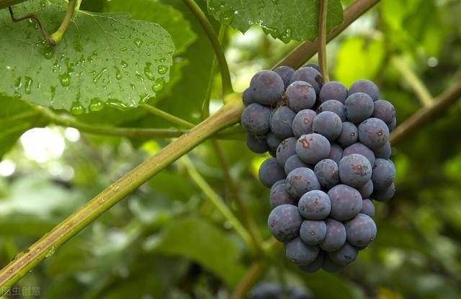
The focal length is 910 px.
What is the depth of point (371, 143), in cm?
39.8
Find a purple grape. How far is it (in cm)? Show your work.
Location: (284, 222)
Endpoints: (281, 241), (288, 204)
Size in the image = √((288 − 281)² + (241 − 204)²) = 38 px
Real size ≈ 1.6 cm
Depth = focal length × real size / size in the image = 910 × 1.6 / 38 = 38.3 cm
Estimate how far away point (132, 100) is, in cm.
41.2
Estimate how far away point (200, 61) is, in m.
0.557
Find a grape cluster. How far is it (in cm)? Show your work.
Location: (320, 162)
Endpoints: (303, 67), (341, 269)
Size in the image = √((341 − 303)² + (269 − 67)²) = 206 px
Real size ≈ 8.9 cm
Depth = focal length × real size / size in the image = 910 × 8.9 / 206 = 39.3 cm
